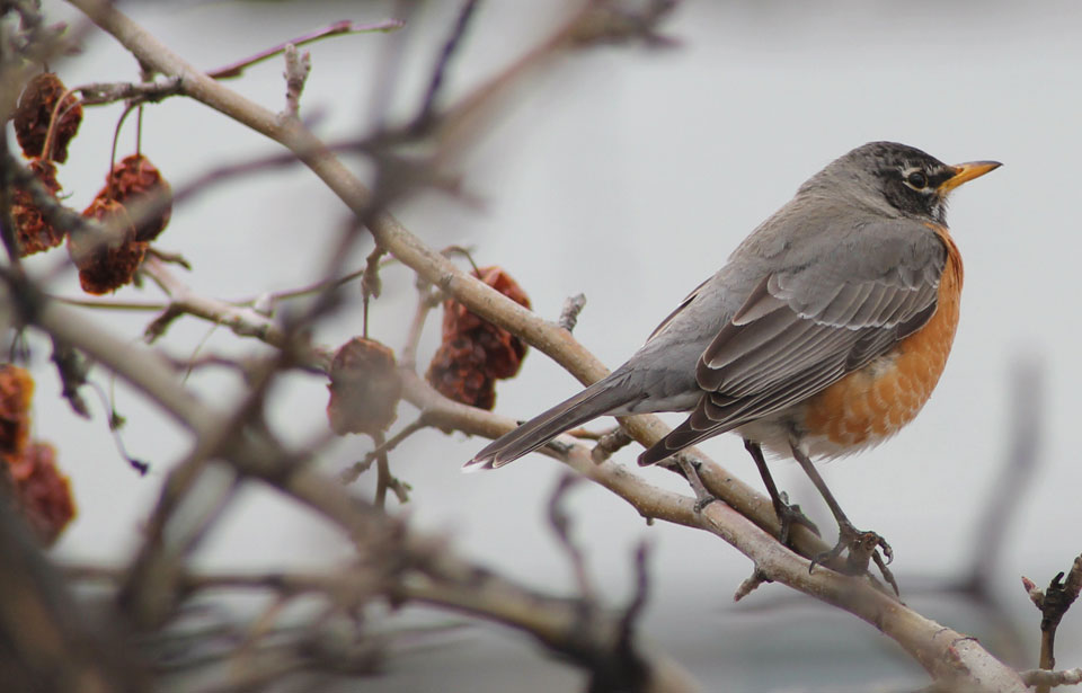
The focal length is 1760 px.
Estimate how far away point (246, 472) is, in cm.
28.9
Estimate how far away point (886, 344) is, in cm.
65.3
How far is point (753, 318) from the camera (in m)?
0.634
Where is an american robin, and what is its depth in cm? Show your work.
Location: (800, 327)
Edge pixels: (485, 467), (999, 165)
Size in the image = √((999 - 485)² + (467 - 165)²) = 596 px
True size ≈ 22.0 cm
Distance from the camera = focal length · true size / size in the image = 1760 · 22.0 / 596 = 65.0 cm
